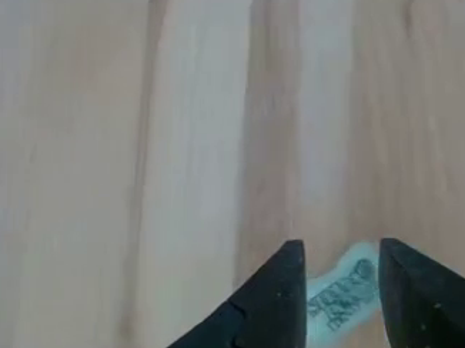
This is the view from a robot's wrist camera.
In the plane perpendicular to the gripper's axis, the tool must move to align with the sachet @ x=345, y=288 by 0.4 inches right and 2.0 inches down.
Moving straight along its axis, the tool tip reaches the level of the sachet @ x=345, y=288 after 2.5 inches.
